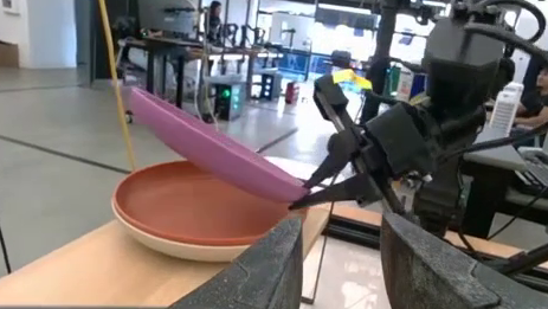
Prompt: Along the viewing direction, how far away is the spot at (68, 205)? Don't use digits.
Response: two hundred forty-eight centimetres

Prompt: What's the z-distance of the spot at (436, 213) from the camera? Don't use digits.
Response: sixty-seven centimetres

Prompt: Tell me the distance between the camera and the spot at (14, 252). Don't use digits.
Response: one hundred ninety-six centimetres

